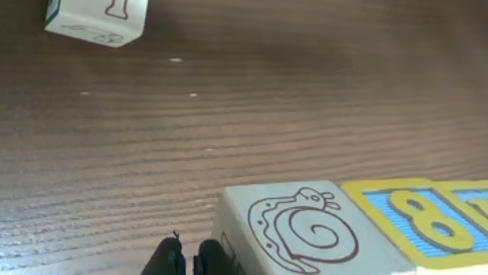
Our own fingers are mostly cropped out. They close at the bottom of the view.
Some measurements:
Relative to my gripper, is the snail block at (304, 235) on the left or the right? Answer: right
